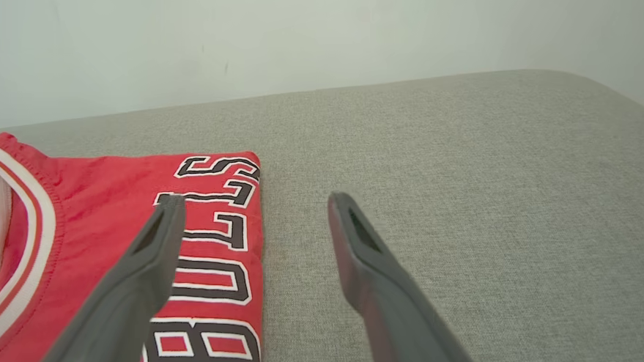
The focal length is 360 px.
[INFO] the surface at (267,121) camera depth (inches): 14.8
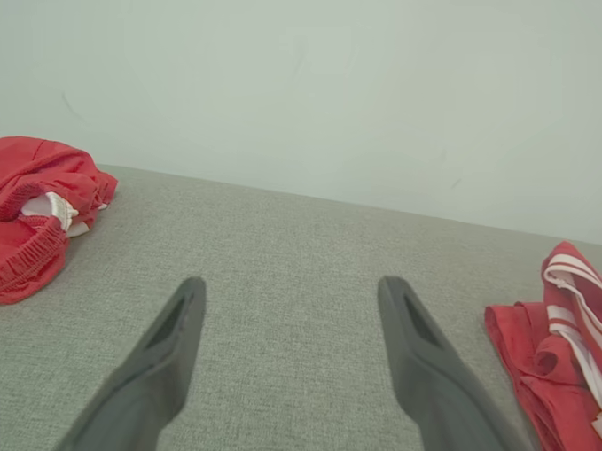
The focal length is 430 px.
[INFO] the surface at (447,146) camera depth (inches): 25.4
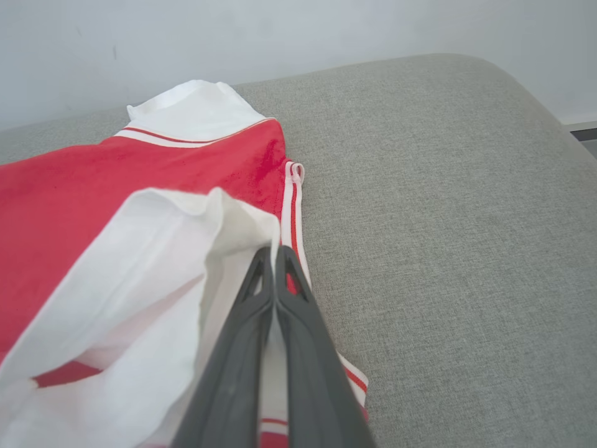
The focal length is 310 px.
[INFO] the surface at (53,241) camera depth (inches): 8.1
